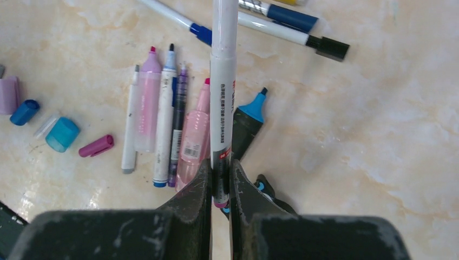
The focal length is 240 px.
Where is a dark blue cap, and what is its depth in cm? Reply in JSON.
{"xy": [27, 109], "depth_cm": 25.8}
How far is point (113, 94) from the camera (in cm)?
24.7
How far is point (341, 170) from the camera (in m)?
0.205
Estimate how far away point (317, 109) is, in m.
0.205
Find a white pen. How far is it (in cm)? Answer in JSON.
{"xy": [128, 161], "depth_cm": 23.9}
